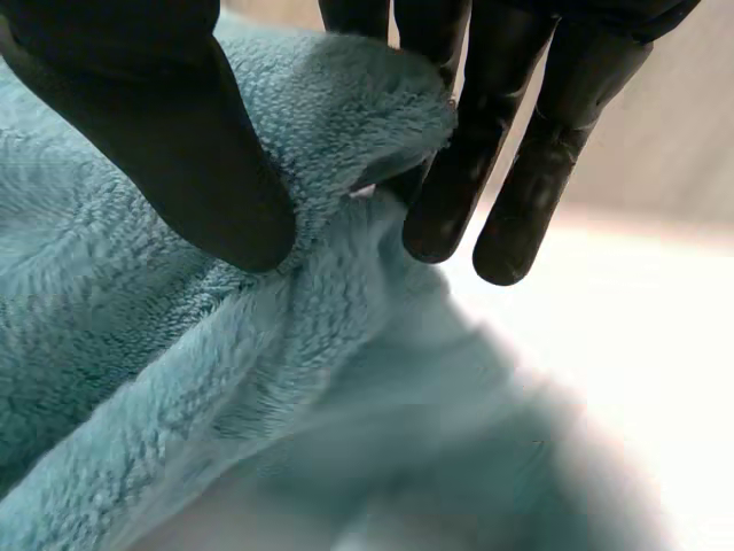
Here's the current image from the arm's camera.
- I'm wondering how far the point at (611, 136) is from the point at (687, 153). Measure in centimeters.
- 7.8 centimeters.
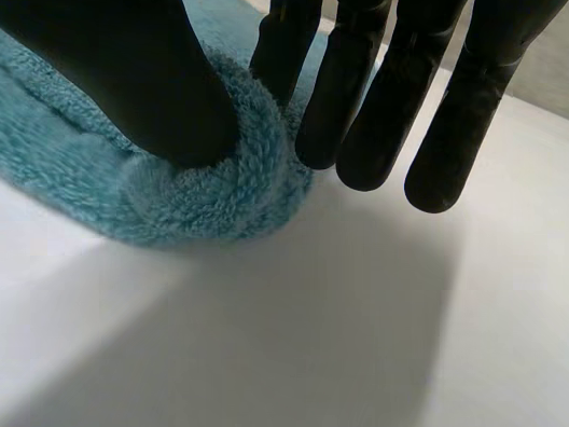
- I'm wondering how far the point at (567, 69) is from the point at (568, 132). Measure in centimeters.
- 7.9 centimeters.
